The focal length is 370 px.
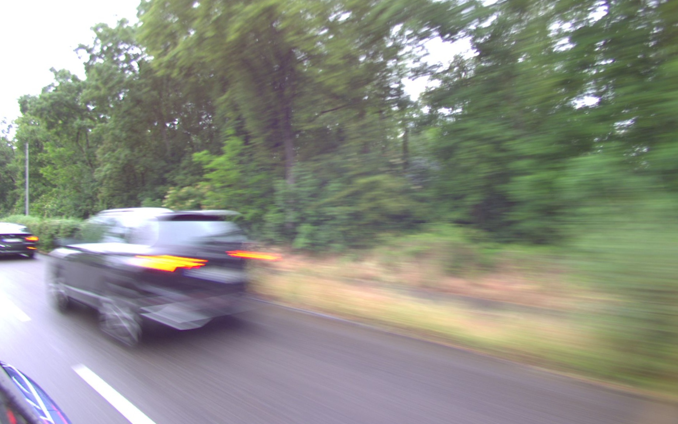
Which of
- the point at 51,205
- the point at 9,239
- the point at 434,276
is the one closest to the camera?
the point at 434,276

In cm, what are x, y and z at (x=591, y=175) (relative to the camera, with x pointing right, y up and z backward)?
(609, 85, -909)

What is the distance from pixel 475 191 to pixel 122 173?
25.8 m

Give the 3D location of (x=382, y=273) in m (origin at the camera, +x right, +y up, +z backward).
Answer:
(1.24, -1.69, -10.52)

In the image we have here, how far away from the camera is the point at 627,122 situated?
32.8 feet

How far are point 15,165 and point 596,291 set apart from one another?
7013 cm

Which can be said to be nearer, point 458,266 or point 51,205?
point 458,266

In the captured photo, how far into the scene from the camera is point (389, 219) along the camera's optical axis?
13.9 metres

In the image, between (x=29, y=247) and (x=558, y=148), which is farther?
(x=29, y=247)

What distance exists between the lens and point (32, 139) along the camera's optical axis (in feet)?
159

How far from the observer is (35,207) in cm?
4359

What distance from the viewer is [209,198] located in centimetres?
2125

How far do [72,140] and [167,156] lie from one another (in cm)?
1343

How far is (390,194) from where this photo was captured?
42.4 feet

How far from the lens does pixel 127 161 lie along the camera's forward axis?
26.5 metres

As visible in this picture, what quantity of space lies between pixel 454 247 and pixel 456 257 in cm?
32

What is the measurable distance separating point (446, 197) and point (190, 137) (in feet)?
75.0

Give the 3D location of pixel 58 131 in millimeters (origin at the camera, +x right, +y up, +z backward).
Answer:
(-27948, 7802, -35833)

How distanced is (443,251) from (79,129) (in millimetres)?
34392

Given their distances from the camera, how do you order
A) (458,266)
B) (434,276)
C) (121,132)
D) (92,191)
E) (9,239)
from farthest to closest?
(92,191)
(121,132)
(9,239)
(458,266)
(434,276)

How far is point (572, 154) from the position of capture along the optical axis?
34.9 ft

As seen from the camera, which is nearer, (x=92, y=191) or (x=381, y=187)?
(x=381, y=187)

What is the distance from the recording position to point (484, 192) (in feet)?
40.5
